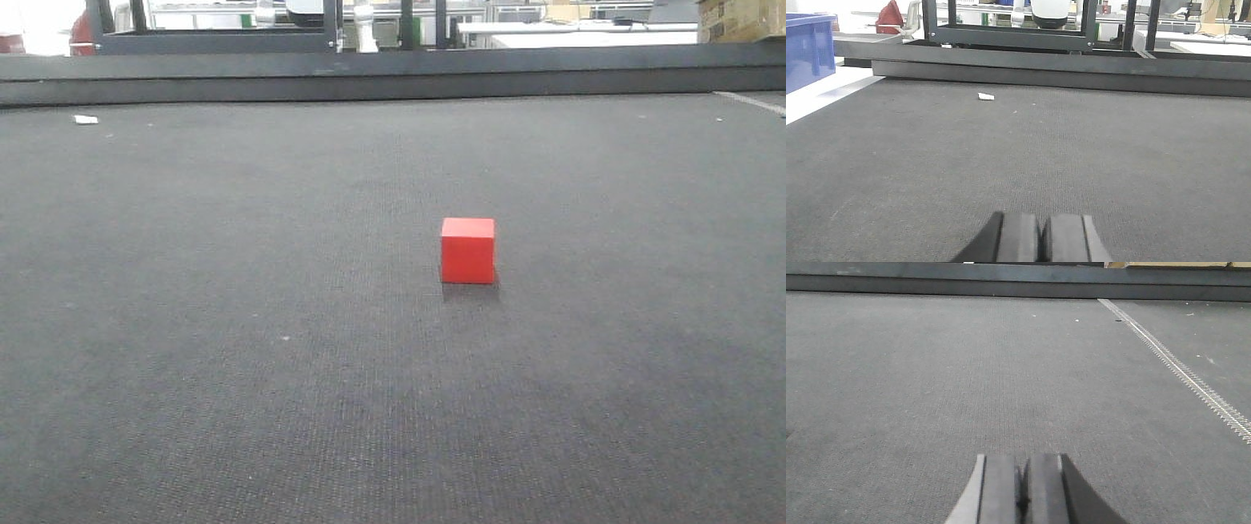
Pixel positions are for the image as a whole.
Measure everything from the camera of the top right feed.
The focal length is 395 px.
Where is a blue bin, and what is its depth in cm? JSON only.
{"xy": [808, 49], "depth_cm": 86.0}
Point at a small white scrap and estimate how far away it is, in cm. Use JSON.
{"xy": [984, 96], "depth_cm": 82.3}
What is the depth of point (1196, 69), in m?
0.93
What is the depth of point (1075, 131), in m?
0.66
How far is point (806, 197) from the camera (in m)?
0.42
